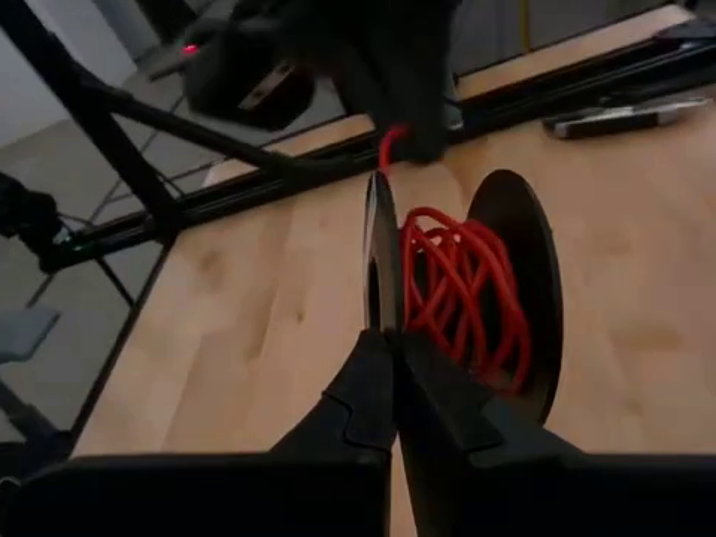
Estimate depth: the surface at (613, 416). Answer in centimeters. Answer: about 31.7 cm
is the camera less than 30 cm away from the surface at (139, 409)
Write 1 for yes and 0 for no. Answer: 0
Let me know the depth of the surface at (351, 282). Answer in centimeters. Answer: about 50.6 cm
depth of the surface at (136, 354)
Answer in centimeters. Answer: about 55.4 cm
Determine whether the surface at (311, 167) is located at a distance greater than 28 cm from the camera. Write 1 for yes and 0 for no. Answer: 1
